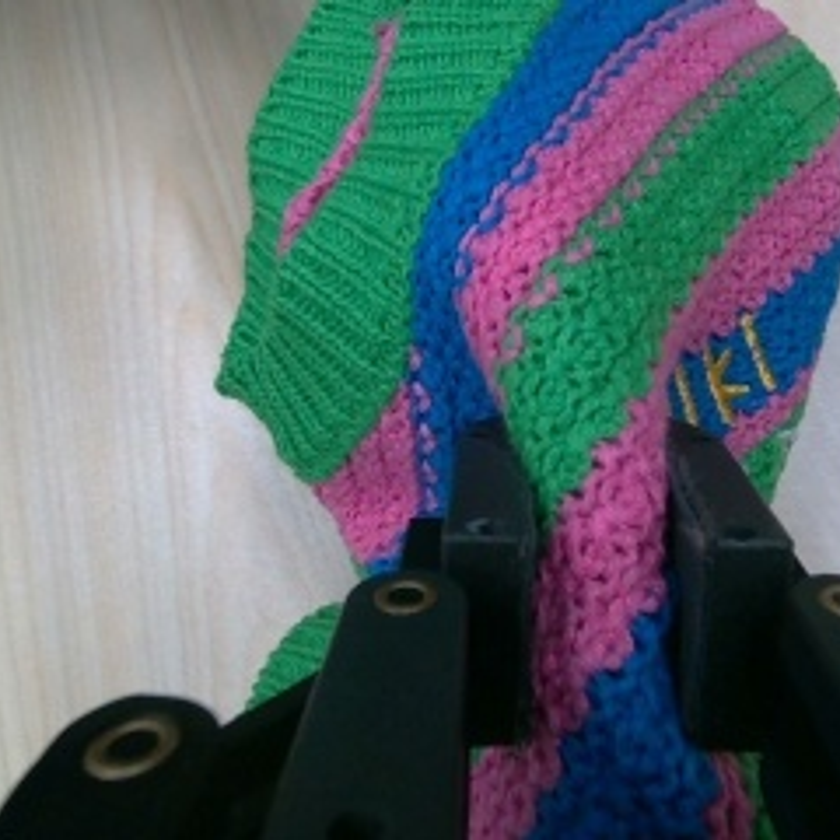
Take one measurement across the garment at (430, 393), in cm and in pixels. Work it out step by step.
Actual size ≈ 10.6 cm
Edges: (224, 365), (789, 442)
Size in the image = √((789 − 224)² + (442 − 365)²) = 570 px
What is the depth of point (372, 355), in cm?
11.2
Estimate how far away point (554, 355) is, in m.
0.090
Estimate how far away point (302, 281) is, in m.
0.118
